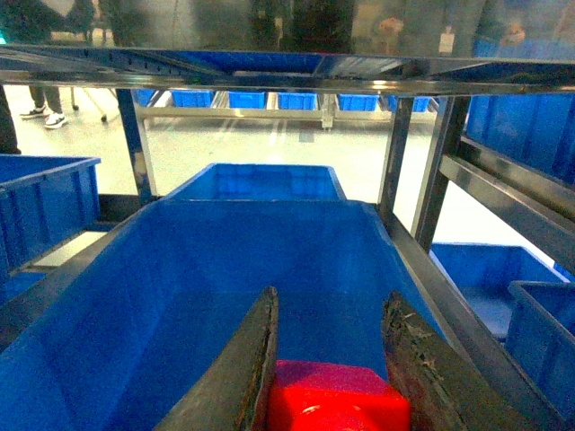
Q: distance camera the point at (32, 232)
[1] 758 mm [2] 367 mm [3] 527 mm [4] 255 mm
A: 1
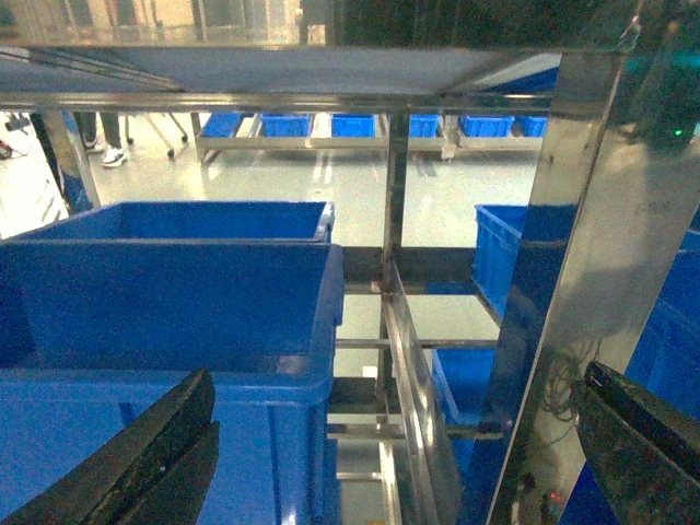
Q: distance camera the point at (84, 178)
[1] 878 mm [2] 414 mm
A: 1
